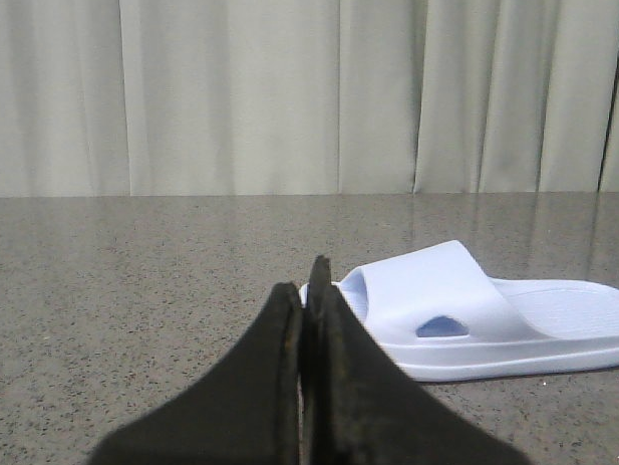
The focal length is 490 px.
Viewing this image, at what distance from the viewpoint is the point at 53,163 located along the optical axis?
0.721 m

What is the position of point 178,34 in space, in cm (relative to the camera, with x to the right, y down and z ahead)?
(-18.1, -27.2, 66.9)

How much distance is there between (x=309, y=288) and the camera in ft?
0.428

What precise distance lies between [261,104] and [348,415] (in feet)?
2.202

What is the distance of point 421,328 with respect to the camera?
0.993ft

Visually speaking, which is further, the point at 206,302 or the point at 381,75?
the point at 381,75

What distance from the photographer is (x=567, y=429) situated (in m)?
0.260

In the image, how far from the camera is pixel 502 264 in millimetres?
480

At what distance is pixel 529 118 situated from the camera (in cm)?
74.0

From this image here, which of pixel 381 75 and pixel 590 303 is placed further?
pixel 381 75

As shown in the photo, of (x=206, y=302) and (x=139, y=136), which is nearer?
(x=206, y=302)

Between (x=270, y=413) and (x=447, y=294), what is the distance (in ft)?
0.840

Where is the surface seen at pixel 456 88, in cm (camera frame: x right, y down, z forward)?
(21.3, -20.7, 70.3)

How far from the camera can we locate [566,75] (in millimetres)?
713

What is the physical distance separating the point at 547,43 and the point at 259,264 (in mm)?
553

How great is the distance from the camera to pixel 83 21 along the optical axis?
25.84 inches

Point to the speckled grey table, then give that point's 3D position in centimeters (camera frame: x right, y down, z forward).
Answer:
[120, 280], at (-16.9, 4.3, 44.6)

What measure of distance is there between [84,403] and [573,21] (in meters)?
0.755
